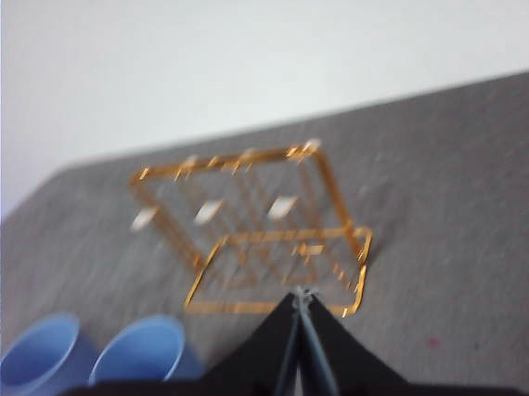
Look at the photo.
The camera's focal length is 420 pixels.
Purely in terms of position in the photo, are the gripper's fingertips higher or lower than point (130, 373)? Higher.
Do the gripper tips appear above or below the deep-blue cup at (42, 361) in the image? Above.
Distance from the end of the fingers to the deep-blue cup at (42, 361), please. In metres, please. About 0.42 metres.
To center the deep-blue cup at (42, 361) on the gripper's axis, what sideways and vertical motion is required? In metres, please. 0.27 metres to the left and 0.22 metres down.
